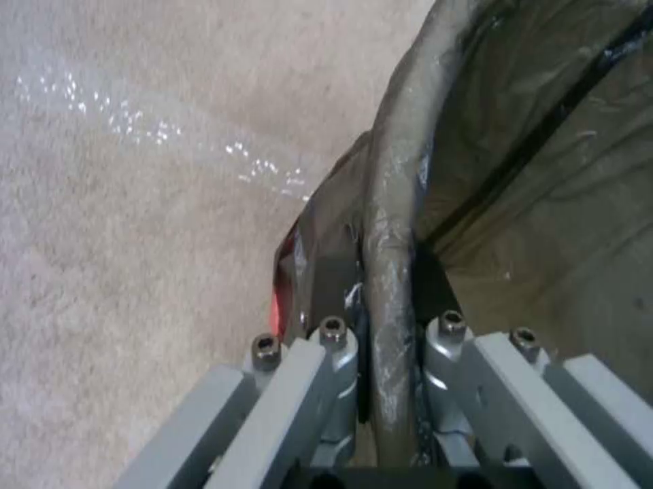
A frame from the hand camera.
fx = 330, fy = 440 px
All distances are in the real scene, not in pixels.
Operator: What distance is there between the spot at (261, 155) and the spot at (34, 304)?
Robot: approximately 205 mm
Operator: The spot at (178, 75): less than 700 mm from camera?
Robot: yes
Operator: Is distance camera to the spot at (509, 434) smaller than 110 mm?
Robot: yes
